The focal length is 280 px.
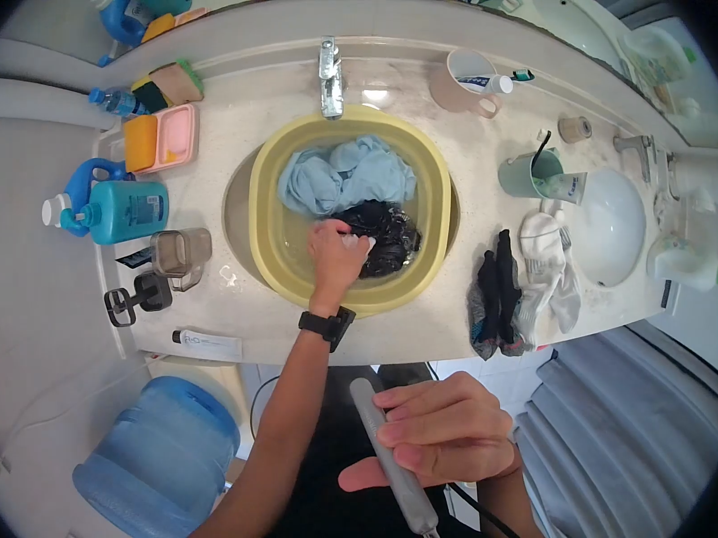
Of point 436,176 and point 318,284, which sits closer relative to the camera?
point 318,284

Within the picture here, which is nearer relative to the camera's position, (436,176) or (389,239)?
(436,176)

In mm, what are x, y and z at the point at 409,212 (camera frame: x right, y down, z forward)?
(96, -108, 510)

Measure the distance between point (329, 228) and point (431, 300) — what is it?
226 millimetres

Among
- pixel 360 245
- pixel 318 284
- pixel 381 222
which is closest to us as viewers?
pixel 318 284

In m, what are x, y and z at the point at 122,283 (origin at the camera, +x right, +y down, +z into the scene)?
(-0.520, 0.029, 0.442)

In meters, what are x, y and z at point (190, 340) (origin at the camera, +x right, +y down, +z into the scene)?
(-0.344, 0.148, 0.476)

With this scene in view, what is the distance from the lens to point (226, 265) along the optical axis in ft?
1.523

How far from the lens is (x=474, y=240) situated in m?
0.470

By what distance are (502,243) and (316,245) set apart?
32.4 centimetres

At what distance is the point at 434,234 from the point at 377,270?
126 mm

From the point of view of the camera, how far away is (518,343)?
43.9 cm

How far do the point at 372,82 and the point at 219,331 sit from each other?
549 mm

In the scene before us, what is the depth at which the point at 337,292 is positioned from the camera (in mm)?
389

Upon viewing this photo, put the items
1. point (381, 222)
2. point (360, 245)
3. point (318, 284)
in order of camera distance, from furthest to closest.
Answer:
point (381, 222) > point (360, 245) > point (318, 284)

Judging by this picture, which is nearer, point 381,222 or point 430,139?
point 430,139

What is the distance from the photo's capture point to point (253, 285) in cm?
47.0

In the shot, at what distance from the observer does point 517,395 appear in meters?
1.530

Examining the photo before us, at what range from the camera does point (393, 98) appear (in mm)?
405

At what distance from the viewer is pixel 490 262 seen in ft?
1.468

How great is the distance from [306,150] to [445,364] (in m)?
1.395

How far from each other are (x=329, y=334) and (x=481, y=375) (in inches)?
57.11

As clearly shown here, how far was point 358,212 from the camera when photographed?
0.485m
